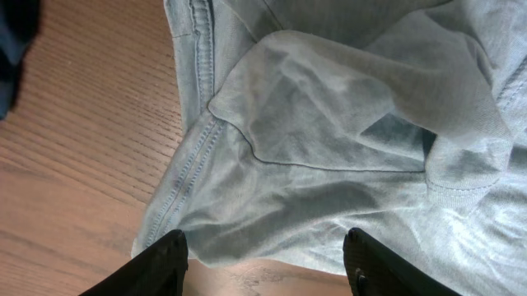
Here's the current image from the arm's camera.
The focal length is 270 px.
> Quick check: fingertips to the cloth at pixel (354, 106), along the approach axis, how far? A rough figure will do.
about 7 cm
> Do we move right or left to line up with the cloth at pixel (354, 106)?
right
> Up or down relative to the camera picture to get the arm pointing at the cloth at pixel (354, 106)?
up
